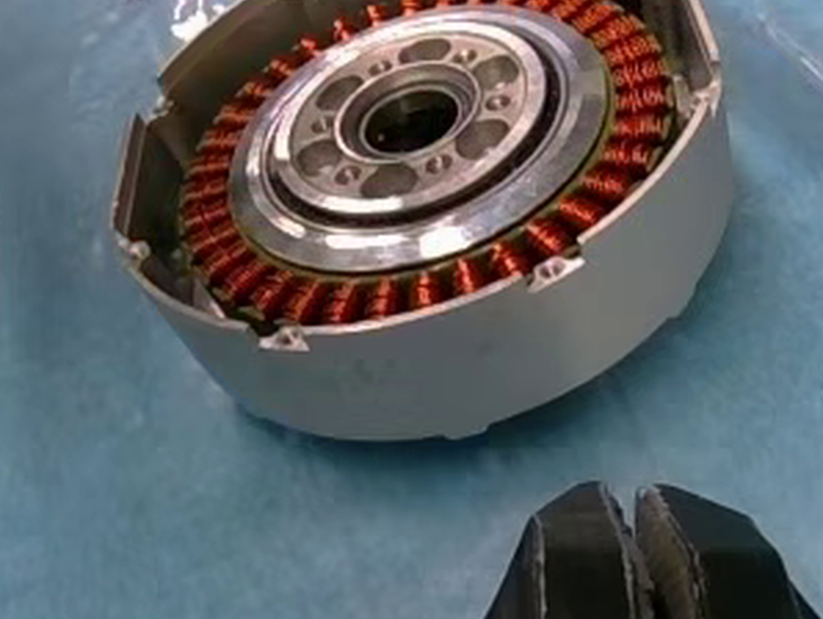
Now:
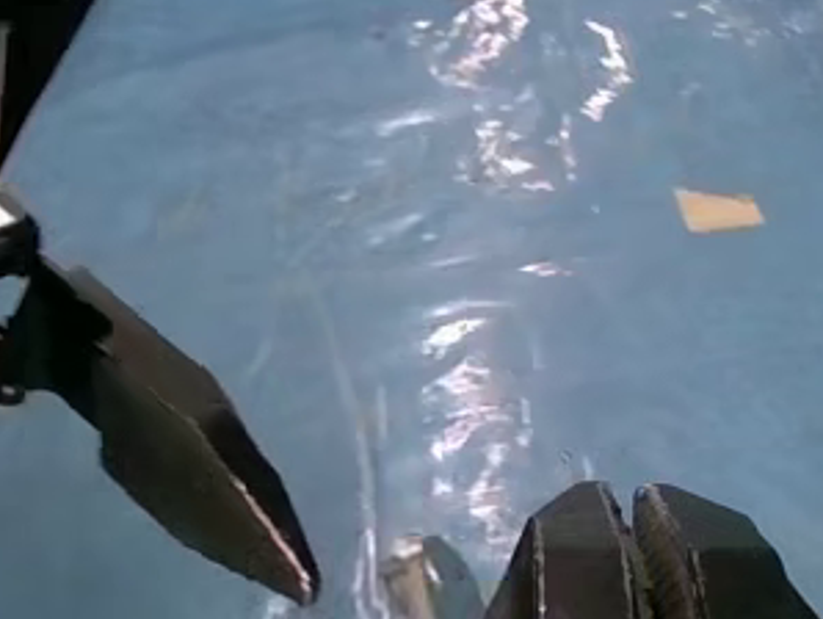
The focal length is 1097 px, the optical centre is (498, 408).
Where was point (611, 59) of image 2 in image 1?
out of view
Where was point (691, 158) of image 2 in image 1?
out of view
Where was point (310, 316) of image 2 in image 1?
out of view
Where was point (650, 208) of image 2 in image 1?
out of view
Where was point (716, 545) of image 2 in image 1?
on the gripper
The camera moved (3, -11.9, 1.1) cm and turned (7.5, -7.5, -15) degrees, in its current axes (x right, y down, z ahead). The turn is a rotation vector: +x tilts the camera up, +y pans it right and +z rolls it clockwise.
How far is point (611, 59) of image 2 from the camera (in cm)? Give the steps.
Match in image 1: out of view, so can't triangulate
Depth ≈ 46.5 cm
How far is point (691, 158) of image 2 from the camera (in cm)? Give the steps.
Match in image 1: out of view, so can't triangulate
Depth ≈ 40.1 cm
